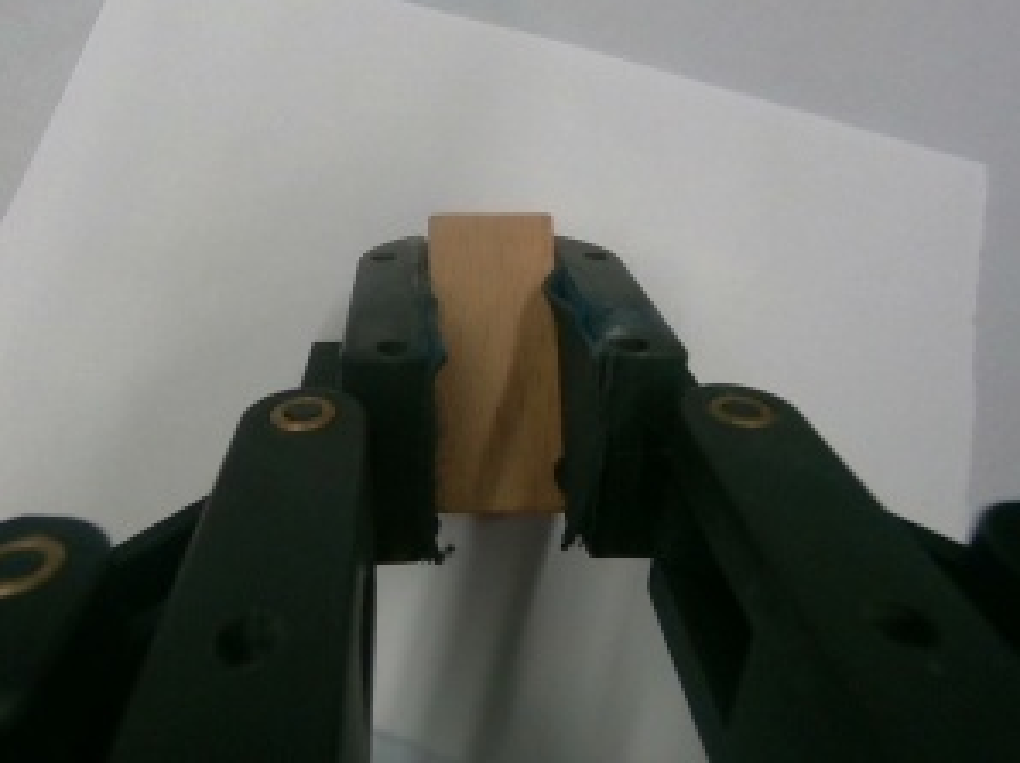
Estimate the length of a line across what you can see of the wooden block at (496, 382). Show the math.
Real size ≈ 3.9 cm
Opposite edges: (491, 212), (500, 509)
Apparent size = √((500 - 491)² + (509 - 212)²) = 297 px
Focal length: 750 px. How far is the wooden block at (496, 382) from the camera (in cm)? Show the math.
Distance from the camera = focal length · real size / apparent size = 750 · 3.9 / 297 = 9.8 cm
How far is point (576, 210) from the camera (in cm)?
11.3
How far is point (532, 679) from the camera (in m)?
0.10
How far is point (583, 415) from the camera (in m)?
0.09
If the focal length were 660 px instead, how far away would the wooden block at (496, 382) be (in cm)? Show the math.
Distance from the camera = focal length · real size / apparent size = 660 · 3.9 / 297 = 8.7 cm
